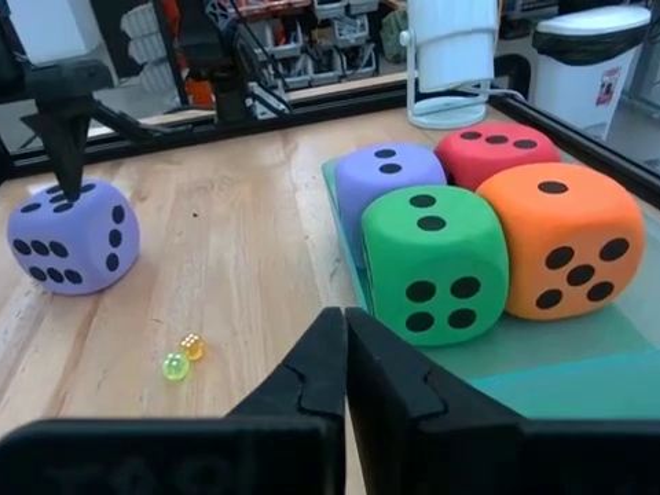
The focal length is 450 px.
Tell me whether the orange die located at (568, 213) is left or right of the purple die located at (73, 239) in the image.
right
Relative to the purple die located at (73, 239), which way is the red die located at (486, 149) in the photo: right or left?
right
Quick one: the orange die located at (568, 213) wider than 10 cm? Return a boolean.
false
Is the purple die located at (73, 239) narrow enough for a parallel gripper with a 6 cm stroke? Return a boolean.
false
